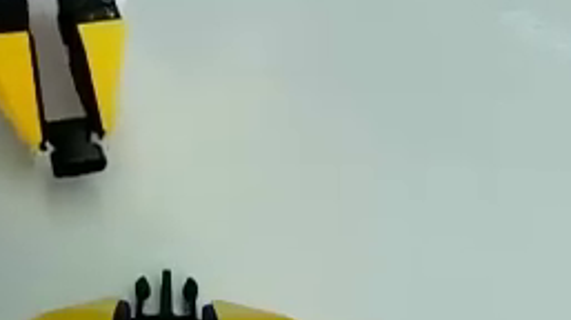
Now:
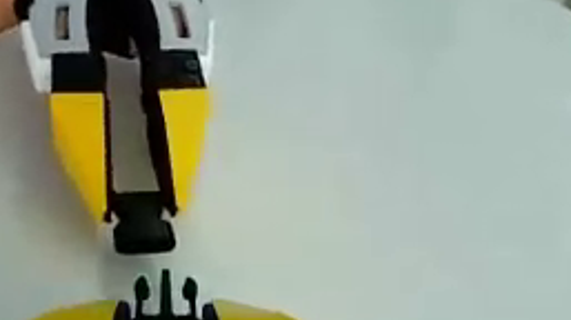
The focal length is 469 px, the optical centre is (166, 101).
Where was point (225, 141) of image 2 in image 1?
[146, 89]
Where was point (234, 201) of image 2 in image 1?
[155, 146]
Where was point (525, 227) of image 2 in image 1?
[462, 147]
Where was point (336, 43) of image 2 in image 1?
out of view
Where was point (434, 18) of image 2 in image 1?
out of view
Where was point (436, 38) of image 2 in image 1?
out of view
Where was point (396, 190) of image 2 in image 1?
[322, 119]
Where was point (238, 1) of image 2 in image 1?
out of view
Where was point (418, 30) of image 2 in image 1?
out of view
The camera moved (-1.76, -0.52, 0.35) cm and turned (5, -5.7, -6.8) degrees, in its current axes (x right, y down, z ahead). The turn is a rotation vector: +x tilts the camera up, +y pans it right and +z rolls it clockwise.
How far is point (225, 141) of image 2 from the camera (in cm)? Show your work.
Match in image 1: (146, 89)
Lens distortion: small
Corrected for the turn = (146, 89) rotated by (-5, 5.7, 6.8) degrees = (192, 130)
Shift in x = 192 - 225 = -33 px
Pixels from centre = 192 - 166 = 26 px
Depth = (focal length * move right - pixels from centre * move ahead) / shift = (469 * (-1.76) - 26 * 0.35) / (-33) = (-825.44 - 9.1) / (-33) = -834.54 / (-33) = 25.3 cm
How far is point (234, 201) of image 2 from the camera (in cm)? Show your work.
Match in image 1: (155, 146)
Lens distortion: small
Corrected for the turn = (155, 146) rotated by (-5, 5.7, 6.8) degrees = (194, 189)
Shift in x = 194 - 234 = -40 px
Pixels from centre = 194 - 166 = 28 px
Depth = (focal length * move right - pixels from centre * move ahead) / shift = (469 * (-1.76) - 28 * 0.35) / (-40) = (-825.44 - 9.8) / (-40) = -835.24 / (-40) = 20.9 cm
